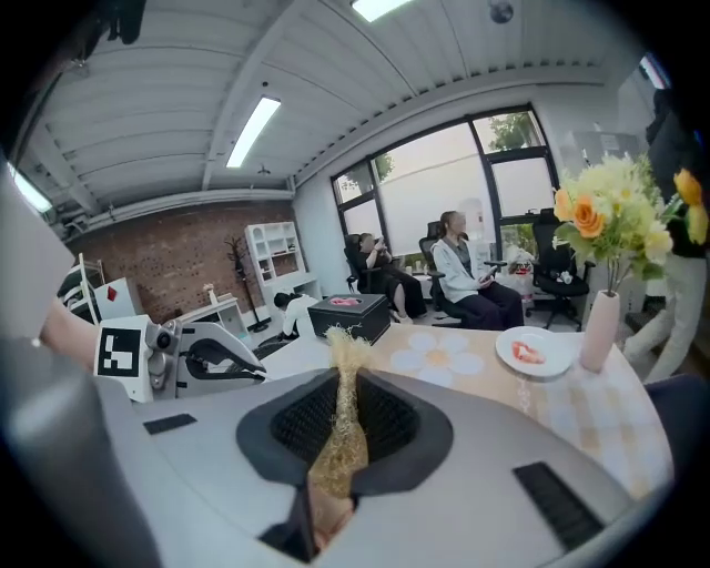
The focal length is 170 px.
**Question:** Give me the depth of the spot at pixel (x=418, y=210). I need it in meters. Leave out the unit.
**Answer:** 2.345

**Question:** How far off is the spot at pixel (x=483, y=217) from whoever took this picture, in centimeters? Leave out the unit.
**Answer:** 148.4

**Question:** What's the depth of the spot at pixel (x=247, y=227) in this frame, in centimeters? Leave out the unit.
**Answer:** 274.1

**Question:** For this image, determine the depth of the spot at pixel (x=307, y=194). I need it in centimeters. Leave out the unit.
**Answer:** 333.0

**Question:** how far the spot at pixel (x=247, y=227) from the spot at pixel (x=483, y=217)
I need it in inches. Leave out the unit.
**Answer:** 142.0

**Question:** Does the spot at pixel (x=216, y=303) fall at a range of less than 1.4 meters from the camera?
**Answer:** Nope

